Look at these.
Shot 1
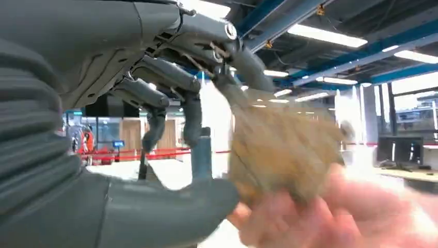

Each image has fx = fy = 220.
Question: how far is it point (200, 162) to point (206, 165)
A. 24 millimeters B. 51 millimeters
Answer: A.

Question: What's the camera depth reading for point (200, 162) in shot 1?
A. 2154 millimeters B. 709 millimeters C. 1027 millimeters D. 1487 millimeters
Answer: B.

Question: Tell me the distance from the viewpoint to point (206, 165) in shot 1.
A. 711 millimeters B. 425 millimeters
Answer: A.

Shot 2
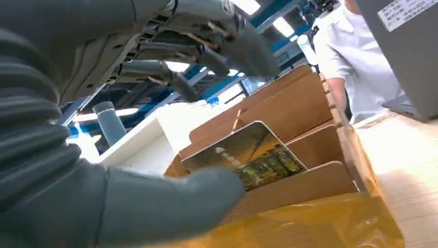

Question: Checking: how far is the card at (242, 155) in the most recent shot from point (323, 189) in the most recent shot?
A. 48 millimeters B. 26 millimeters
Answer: A.

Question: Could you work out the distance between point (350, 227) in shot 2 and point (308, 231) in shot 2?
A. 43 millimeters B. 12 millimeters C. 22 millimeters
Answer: C.

